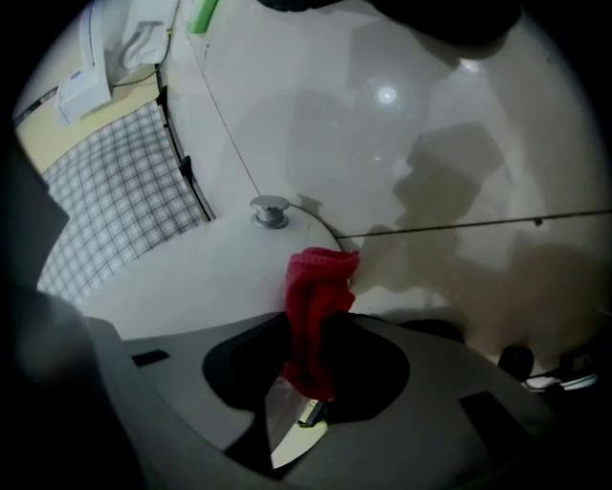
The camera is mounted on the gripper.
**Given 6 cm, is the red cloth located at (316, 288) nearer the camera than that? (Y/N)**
N

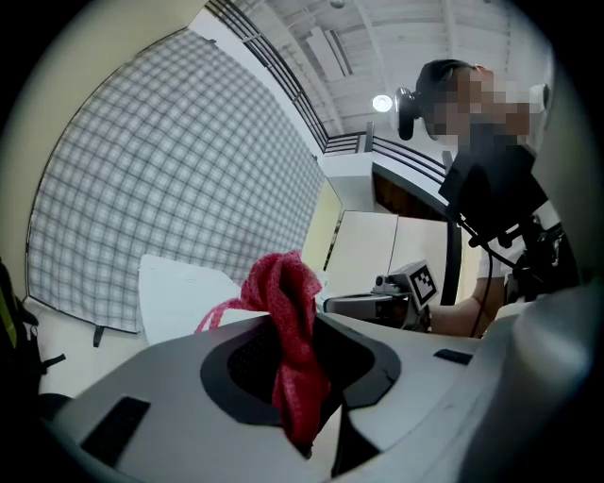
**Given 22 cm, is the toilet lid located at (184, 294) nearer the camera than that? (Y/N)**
N

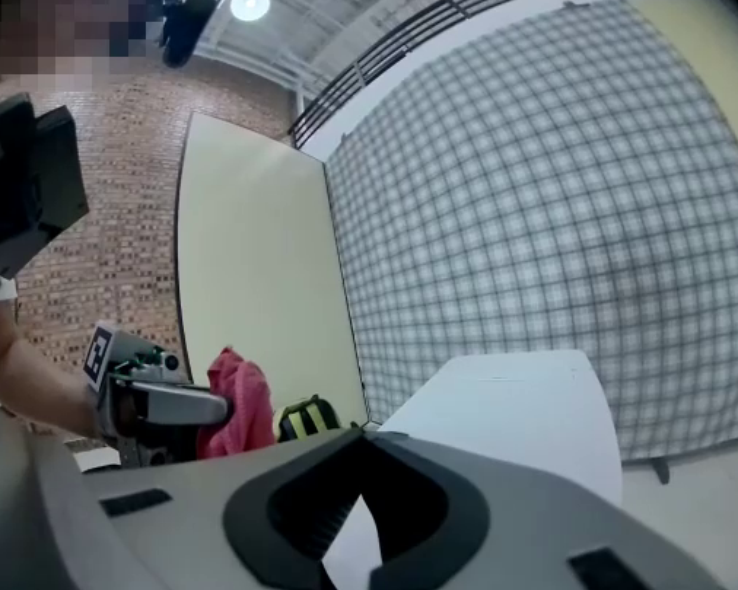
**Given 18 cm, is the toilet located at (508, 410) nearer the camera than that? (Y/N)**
N

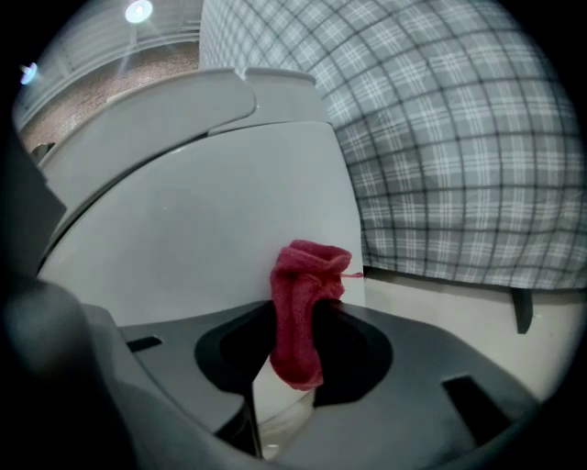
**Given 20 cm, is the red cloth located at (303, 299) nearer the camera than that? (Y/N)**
Y

